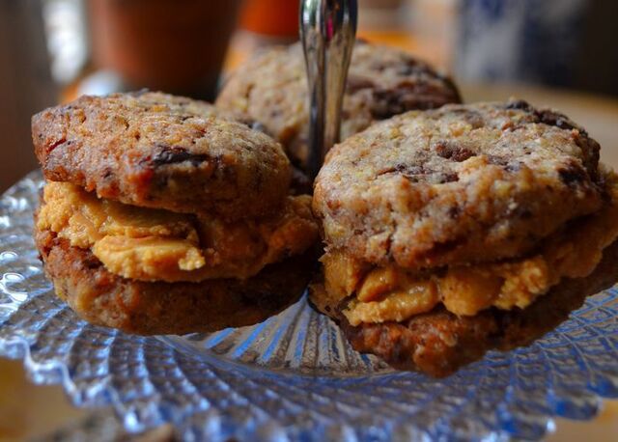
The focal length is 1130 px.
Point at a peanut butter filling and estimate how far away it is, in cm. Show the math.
Location: (174, 236)
Opposite edges: (37, 225), (307, 248)
Size in pixels = √((307 - 37)² + (248 - 225)²) = 271 px
Real size ≈ 5.8 cm
Distance = focal length · real size / size in pixels = 1130 · 5.8 / 271 = 24.2 cm
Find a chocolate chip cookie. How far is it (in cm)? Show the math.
Location: (168, 214)
Opposite edges: (39, 158), (311, 274)
Size in pixels = √((311 - 39)² + (274 - 158)²) = 296 px
Real size ≈ 6.4 cm
Distance = focal length · real size / size in pixels = 1130 · 6.4 / 296 = 24.4 cm
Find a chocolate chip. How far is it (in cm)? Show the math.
Location: (177, 156)
Opposite edges: (154, 155), (210, 157)
Size in pixels = √((210 - 154)² + (157 - 155)²) = 56 px
Real size ≈ 1.2 cm
Distance = focal length · real size / size in pixels = 1130 · 1.2 / 56 = 24.2 cm
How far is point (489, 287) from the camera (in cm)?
22.9
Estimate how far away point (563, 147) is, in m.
0.24
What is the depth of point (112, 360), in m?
0.24
